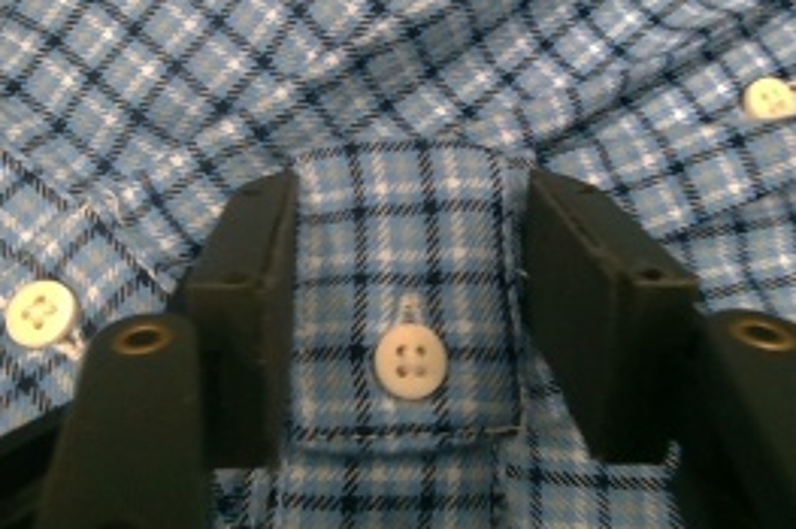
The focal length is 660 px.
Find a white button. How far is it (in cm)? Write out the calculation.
Pixel: (410, 361)
Edges: (406, 393), (417, 328)
Span in pixels = √((417 - 406)² + (393 - 328)²) = 66 px
Real span ≈ 1.0 cm
Distance = focal length × real span / span in pixels = 660 × 1.0 / 66 = 10.0 cm
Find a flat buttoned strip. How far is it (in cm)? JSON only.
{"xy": [401, 210], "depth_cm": 10.7}
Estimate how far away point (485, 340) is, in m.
0.093
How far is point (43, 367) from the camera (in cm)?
9.6
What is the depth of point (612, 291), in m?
0.069
